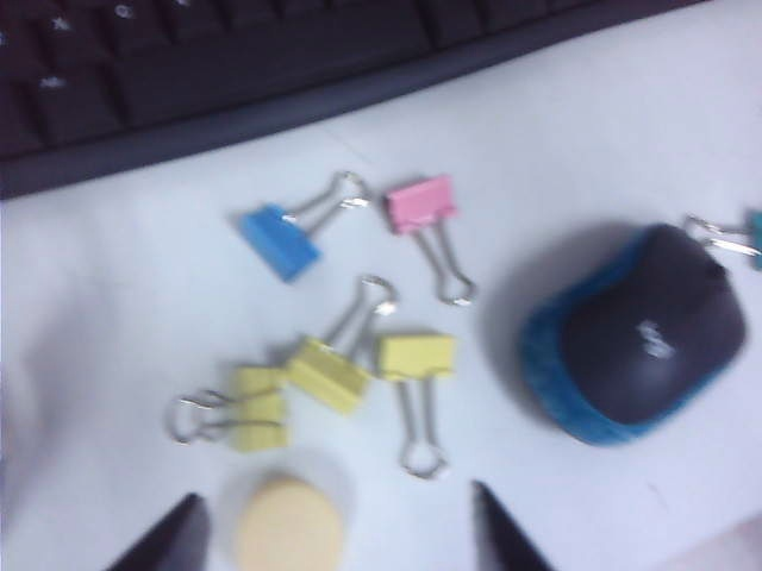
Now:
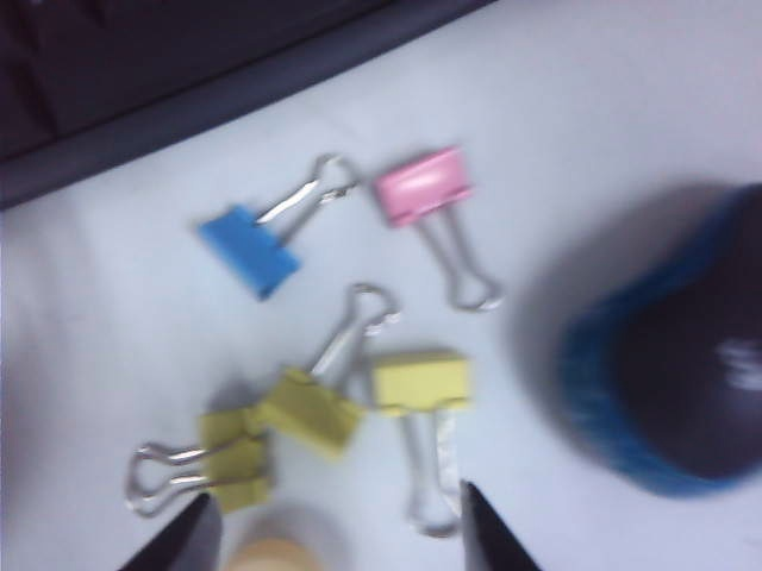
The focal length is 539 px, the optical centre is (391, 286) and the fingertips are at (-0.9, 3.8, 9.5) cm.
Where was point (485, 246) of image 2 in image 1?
[464, 255]
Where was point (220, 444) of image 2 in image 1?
[250, 395]
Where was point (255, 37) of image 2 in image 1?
[300, 73]
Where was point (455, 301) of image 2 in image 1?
[441, 295]
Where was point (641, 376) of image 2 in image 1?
[583, 347]
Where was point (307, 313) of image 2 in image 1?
[324, 296]
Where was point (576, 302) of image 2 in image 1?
[534, 299]
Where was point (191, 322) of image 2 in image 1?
[225, 296]
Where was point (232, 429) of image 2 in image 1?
[261, 384]
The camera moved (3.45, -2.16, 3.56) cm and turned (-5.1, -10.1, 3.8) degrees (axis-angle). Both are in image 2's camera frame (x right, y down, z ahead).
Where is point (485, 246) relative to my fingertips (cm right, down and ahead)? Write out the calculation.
Match in image 1: (464, 255)
Lens distortion: small
Corrected for the turn = (464, 255) rotated by (5.1, 10.1, -3.8) degrees = (561, 196)
Shift in x = 561 - 485 = 76 px
Pixels from centre = 561 - 391 = 170 px
Depth = (focal length * move right - pixels from centre * move ahead) / shift = (539 * 3.45 - 170 * 3.56) / 76 = (1859.55 - 605.2) / 76 = 1254.35 / 76 = 16.5 cm
Right of the camera = (x - centre x) * depth / focal length = (485 - 391) * 16.5 / 539 = 2.9 cm
Down from the camera = (y - centre y) * depth / focal length = (246 - 286) * 16.5 / 539 = -1.2 cm
From the fingertips = (right, down, depth) - fingertips = (2.9, -1.2, 16.5) - (-0.9, 3.8, 9.5) = (3.8, -5.0, 7.0) cm
Between the fingers? no
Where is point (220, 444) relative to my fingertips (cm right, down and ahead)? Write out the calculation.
Match in image 1: (250, 395)
Lens distortion: small
Corrected for the turn = (250, 395) rotated by (5.1, 10.1, -3.8) degrees = (355, 349)
Shift in x = 355 - 220 = 135 px
Pixels from centre = 355 - 391 = -36 px
Depth = (focal length * move right - pixels from centre * move ahead) / shift = (539 * 3.45 - (-36) * 3.56) / 135 = (1859.55 - (-128.16)) / 135 = 1987.71 / 135 = 14.7 cm
Right of the camera = (x - centre x) * depth / focal length = (220 - 391) * 14.7 / 539 = -4.7 cm
Down from the camera = (y - centre y) * depth / focal length = (444 - 286) * 14.7 / 539 = 4.3 cm
From the fingertips = (right, down, depth) - fingertips = (-4.7, 4.3, 14.7) - (-0.9, 3.8, 9.5) = (-3.8, 0.5, 5.2) cm
Between the fingers? no
